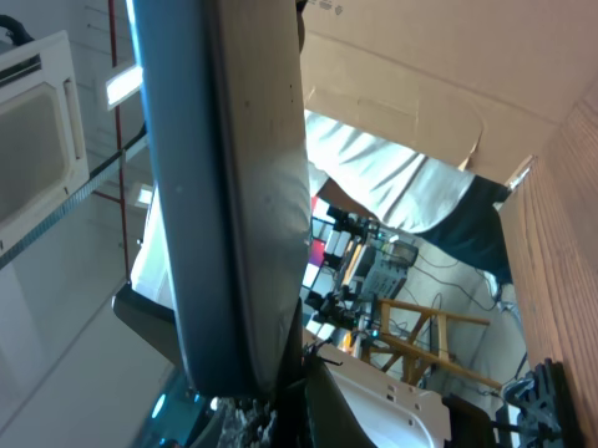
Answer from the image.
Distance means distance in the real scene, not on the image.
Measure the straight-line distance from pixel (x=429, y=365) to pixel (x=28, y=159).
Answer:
~2.47 m.
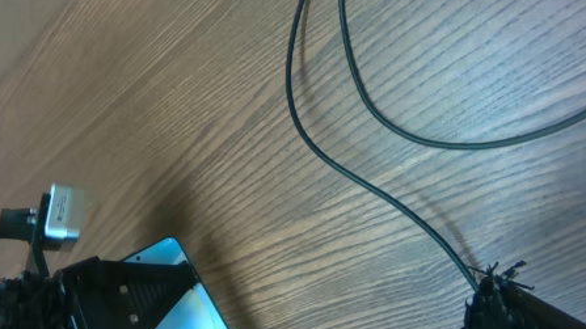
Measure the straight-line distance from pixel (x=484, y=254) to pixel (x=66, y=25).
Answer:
~0.53 m.
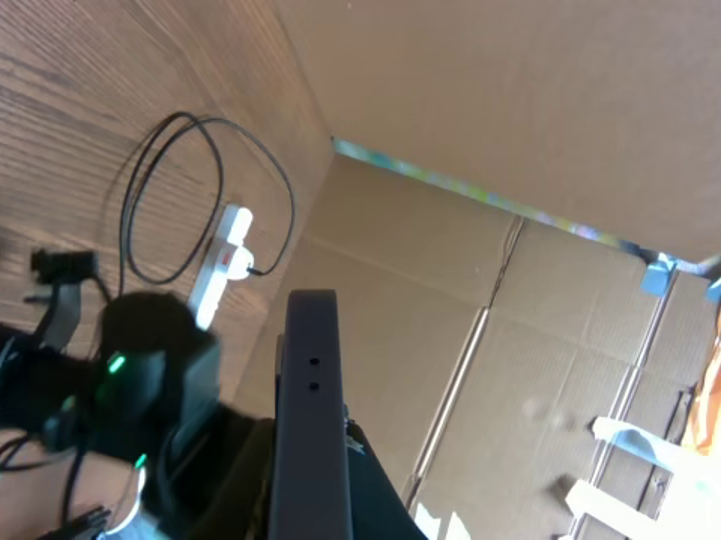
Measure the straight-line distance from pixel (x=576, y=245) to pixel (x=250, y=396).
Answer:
~0.78 m.
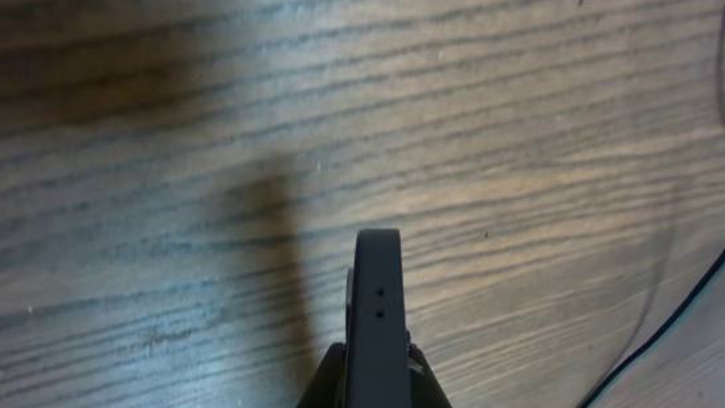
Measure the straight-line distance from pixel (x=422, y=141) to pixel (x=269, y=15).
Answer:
~0.06 m.
